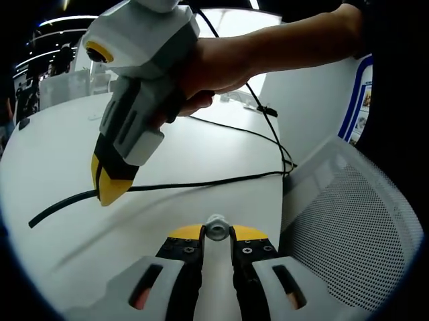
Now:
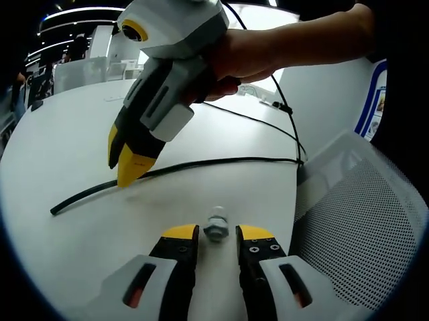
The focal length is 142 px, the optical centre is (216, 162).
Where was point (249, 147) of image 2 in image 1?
[233, 161]
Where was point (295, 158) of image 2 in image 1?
[280, 167]
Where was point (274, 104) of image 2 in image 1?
[258, 108]
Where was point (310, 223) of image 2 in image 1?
[297, 233]
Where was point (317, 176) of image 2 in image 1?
[303, 185]
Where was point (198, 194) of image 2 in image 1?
[183, 219]
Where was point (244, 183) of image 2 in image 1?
[228, 202]
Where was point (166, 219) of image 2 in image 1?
[155, 246]
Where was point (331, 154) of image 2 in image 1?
[316, 162]
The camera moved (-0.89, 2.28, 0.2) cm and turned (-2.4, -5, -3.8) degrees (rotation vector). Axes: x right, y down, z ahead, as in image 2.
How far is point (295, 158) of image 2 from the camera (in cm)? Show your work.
Same point in image 1: (280, 167)
Lens distortion: too large to triangulate
Depth ≈ 34.8 cm
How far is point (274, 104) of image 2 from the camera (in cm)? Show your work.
Same point in image 1: (258, 108)
Lens distortion: too large to triangulate
Depth ≈ 153.7 cm
